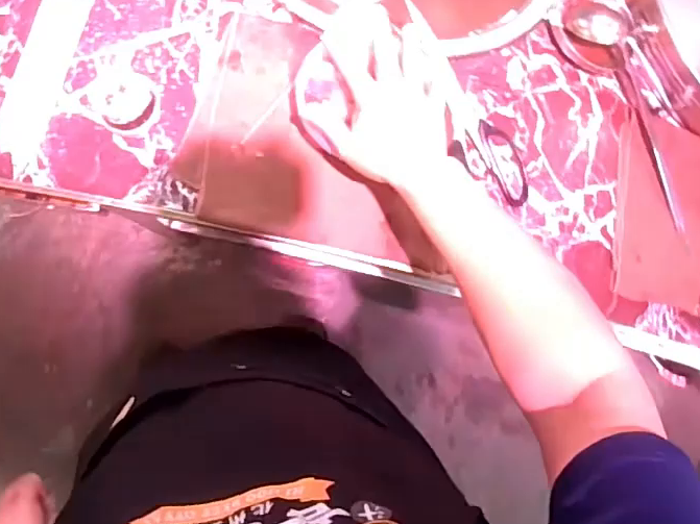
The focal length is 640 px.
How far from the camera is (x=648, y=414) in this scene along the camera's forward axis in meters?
0.366

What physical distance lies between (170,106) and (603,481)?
1.774 ft

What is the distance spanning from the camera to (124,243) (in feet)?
4.547

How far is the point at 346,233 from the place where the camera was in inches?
26.42

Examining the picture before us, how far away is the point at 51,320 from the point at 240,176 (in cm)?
92.6

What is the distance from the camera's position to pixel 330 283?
1454 mm

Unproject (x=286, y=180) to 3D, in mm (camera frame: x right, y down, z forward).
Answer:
(-64, -85, 663)

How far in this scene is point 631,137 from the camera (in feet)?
2.427

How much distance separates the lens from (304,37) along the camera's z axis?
646 mm

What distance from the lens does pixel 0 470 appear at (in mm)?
1320

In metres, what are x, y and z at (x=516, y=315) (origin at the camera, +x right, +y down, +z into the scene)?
(0.123, 0.036, 0.457)

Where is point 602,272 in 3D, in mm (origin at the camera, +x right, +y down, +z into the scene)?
(304, 4, 723)

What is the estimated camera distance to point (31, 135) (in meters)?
0.623

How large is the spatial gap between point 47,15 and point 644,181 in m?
0.728

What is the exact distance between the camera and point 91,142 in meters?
0.636

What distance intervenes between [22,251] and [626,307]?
4.148 feet
